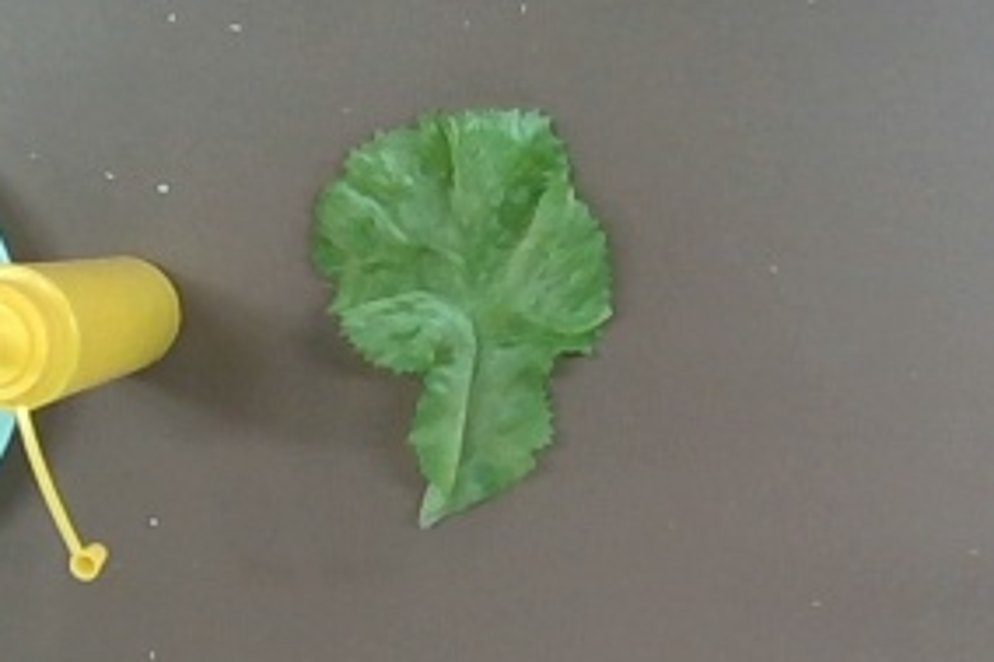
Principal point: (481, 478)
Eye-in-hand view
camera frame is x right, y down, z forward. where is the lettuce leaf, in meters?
[-0.009, -0.094, 0.551]
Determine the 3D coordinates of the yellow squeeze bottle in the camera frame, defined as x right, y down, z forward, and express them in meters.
[-0.141, -0.045, 0.418]
